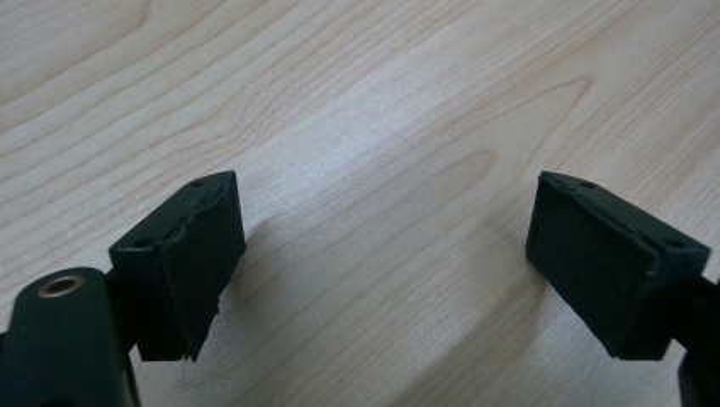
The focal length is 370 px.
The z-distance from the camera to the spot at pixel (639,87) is 12.3 centimetres.
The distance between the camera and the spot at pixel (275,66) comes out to 12.7 centimetres.
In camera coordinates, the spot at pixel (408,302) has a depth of 9.4 centimetres.
